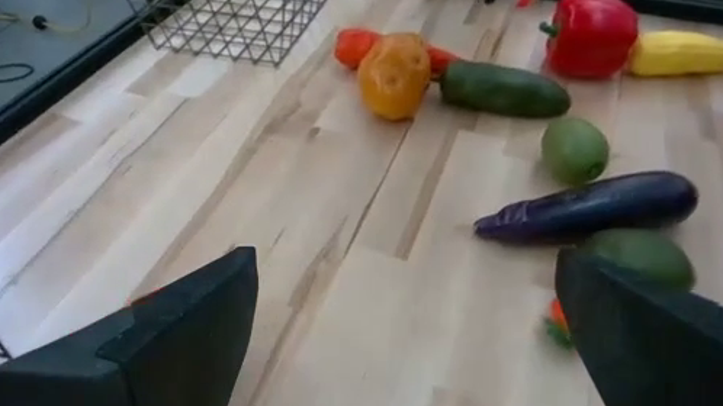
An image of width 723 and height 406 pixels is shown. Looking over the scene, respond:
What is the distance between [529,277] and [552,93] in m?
0.189

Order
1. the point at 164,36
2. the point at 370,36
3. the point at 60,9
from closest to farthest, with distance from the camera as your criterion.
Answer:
the point at 370,36 < the point at 164,36 < the point at 60,9

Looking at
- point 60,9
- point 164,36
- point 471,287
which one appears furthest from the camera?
point 60,9

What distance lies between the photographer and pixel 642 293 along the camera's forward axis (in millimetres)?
79

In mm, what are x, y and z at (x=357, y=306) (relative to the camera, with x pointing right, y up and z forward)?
(-2, -71, 326)

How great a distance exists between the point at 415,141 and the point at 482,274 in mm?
146

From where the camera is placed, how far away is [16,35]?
7.291 feet

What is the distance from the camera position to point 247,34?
55.7 cm

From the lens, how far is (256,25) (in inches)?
22.41

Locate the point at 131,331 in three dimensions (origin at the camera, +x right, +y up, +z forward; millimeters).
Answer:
(-33, -18, 68)

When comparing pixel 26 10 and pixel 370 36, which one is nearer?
pixel 370 36

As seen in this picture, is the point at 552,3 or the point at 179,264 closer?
the point at 179,264

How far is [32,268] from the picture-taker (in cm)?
35.7

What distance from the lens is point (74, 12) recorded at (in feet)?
7.656

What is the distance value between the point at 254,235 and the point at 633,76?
1.352ft

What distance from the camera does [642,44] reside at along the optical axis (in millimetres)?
452

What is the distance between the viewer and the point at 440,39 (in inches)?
21.05

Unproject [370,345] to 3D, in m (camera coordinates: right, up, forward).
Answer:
(0.006, -0.092, 0.308)

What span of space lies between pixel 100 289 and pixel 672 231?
1.402 feet

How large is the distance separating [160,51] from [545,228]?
0.463 m

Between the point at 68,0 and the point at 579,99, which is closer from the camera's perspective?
the point at 579,99

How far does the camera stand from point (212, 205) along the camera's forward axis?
1.278 ft

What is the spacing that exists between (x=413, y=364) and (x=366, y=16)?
0.433 meters
